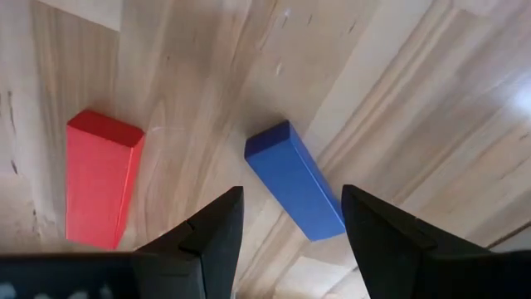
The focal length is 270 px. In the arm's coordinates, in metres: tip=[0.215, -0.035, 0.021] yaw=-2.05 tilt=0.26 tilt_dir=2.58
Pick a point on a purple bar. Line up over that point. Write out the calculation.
Purple bar: pixel (295, 191)
Where the gripper would land: (294, 166)
Offset right in the picture ~ 0.002 m
Offset up in the picture ~ -0.016 m
Picture right, in the arm's axes = (cos(yaw), sin(yaw)) = (cos(-2.05), sin(-2.05)) = (-0.461, -0.887)
Picture up, in the arm's axes = (-sin(yaw), cos(yaw)) = (0.887, -0.461)
Move = offset right * picture right + offset up * picture up = 0.002 * (-0.461, -0.887) + (-0.016) * (0.887, -0.461) = (-0.015, 0.006) m
Goal = tip + move = (0.215, -0.035) + (-0.015, 0.006) = (0.200, -0.029) m
Distance to move = sqrt((-0.015)**2 + 0.006**2) = 0.016 m
Lined up before moving (within 0.02 m)? 0.016 < 0.02, so yes
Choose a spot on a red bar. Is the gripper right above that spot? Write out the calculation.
Red bar: pixel (99, 179)
Where the gripper would land: (294, 166)
Offset right in the picture ~ -0.097 m
Offset up in the picture ~ -0.011 m
Picture right, in the arm's axes = (cos(yaw), sin(yaw)) = (cos(-2.05), sin(-2.05)) = (-0.461, -0.887)
Picture up, in the arm's axes = (-sin(yaw), cos(yaw)) = (0.887, -0.461)
Move = offset right * picture right + offset up * picture up = -0.097 * (-0.461, -0.887) + (-0.011) * (0.887, -0.461) = (0.035, 0.091) m
Goal = tip + move = (0.215, -0.035) + (0.035, 0.091) = (0.250, 0.056) m
Distance to move = sqrt(0.035**2 + 0.091**2) = 0.097 m
Lined up (within 0.02 m)? 0.097 >= 0.02, so no
